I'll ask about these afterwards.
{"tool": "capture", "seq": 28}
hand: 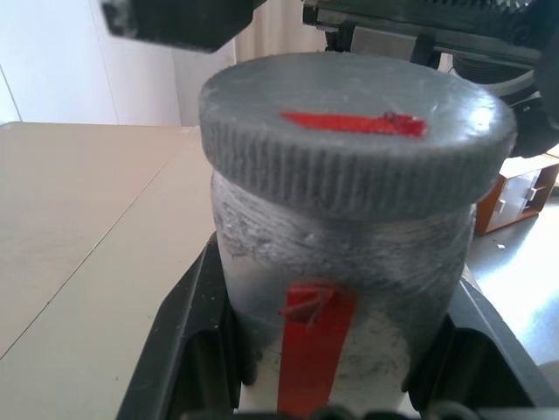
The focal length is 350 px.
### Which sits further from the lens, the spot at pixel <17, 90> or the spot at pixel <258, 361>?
The spot at pixel <17, 90> sits farther back.

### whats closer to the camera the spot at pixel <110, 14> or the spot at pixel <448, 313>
Should be the spot at pixel <448, 313>.

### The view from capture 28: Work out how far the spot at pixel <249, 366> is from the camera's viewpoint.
0.066m or so.

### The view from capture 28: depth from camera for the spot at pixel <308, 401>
That's 0.065m.

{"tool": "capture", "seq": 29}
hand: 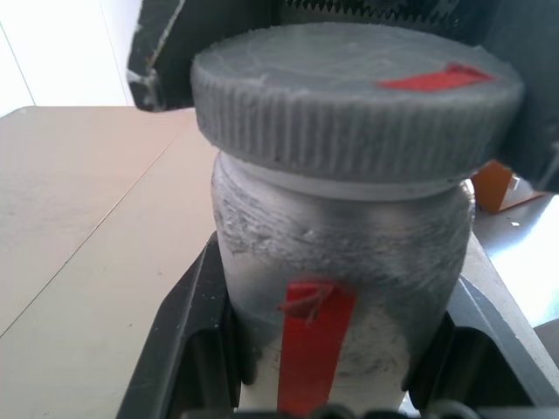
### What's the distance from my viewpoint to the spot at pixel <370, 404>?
It's 0.067m away.

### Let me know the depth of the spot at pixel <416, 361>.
The depth is 0.064m.

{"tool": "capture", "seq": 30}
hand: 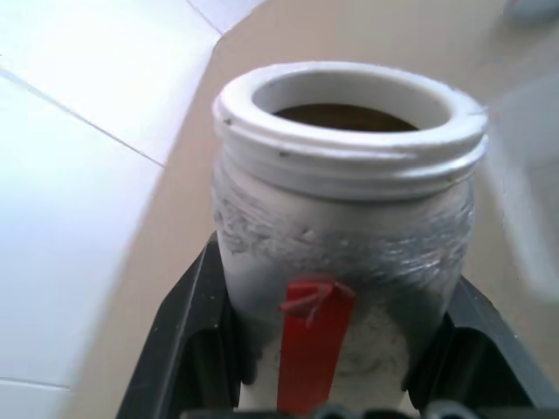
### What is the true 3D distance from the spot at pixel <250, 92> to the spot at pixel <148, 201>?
Roughly 0.611m.

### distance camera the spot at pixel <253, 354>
The camera is 0.065m from the spot at pixel <253, 354>.

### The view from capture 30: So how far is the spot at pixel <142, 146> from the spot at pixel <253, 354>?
roughly 0.677m

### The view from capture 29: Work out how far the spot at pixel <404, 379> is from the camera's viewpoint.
Estimated at 0.066m.

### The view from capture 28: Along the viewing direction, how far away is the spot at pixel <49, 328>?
It's 0.258m away.

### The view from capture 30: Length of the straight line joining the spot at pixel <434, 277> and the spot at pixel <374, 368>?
0.020m or so.

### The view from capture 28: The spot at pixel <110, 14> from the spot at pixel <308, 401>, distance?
0.098m or so.

